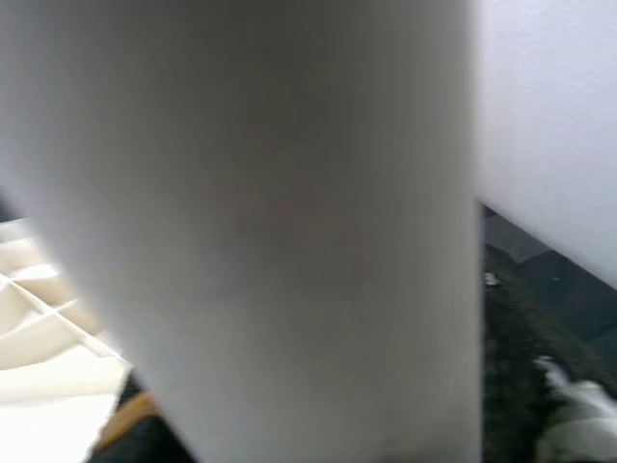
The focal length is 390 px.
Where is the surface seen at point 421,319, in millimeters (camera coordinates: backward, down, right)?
(-55, 13, 16)

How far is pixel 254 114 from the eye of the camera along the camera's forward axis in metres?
0.042

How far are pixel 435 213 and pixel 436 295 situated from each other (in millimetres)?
12

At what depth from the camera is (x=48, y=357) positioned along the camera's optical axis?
10.74 inches

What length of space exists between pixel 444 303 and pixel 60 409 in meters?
0.273

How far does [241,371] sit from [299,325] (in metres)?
0.011

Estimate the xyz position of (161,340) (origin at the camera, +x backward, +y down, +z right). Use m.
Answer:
(-0.055, 0.016, -0.021)

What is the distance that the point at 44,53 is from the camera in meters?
0.040

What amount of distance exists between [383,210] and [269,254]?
0.59 inches

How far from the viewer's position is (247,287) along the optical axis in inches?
1.94

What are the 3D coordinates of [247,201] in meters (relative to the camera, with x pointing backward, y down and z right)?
(-0.045, -0.003, -0.007)

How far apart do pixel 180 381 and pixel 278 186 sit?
34mm

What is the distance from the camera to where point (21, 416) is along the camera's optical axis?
0.238m

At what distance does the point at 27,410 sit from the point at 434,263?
11.45 inches

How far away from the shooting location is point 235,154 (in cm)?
4.3

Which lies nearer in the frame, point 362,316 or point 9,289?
point 362,316

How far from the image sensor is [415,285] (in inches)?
2.08

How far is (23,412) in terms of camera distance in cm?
24.1

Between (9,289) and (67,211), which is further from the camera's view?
(9,289)

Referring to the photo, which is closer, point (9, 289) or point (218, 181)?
point (218, 181)

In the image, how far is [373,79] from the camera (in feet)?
0.142
